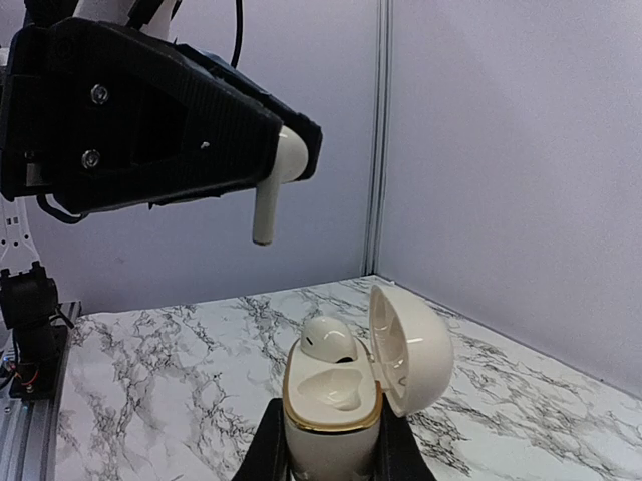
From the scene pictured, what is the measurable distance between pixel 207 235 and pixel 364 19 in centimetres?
69.9

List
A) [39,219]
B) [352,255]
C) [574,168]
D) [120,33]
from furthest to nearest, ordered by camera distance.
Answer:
1. [352,255]
2. [39,219]
3. [574,168]
4. [120,33]

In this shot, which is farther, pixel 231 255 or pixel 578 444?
pixel 231 255

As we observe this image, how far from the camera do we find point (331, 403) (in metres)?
0.071

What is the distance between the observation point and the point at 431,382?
65 mm

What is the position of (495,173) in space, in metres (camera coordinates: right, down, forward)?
(0.360, -0.127, 0.607)

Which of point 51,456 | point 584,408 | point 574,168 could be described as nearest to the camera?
point 51,456

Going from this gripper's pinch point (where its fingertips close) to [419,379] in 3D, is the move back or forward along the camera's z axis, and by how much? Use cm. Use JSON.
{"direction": "back", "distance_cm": 2.9}

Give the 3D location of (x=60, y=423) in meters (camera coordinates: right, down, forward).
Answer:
(-0.291, 0.214, 0.285)

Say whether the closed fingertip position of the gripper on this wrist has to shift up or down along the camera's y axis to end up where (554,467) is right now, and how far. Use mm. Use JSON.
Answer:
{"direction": "down", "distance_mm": 199}

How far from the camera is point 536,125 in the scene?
51.7 centimetres

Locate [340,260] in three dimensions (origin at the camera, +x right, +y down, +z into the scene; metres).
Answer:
(0.075, 0.058, 0.917)

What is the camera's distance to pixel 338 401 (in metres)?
0.072

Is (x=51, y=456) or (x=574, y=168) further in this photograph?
(x=574, y=168)

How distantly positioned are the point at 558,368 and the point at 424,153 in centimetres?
54.7

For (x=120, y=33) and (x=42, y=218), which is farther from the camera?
(x=42, y=218)

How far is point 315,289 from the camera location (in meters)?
0.773

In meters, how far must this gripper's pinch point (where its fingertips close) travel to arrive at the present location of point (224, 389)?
0.363

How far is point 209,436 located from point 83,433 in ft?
0.483

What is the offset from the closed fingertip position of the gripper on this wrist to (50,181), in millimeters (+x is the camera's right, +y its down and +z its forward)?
(-96, -72, 6)

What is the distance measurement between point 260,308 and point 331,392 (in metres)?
0.601

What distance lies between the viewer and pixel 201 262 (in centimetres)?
71.8

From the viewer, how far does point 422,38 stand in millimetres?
724

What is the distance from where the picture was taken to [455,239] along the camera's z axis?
70.6cm

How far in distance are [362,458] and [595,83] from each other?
64.7cm

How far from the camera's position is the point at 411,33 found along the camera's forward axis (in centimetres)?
75.2
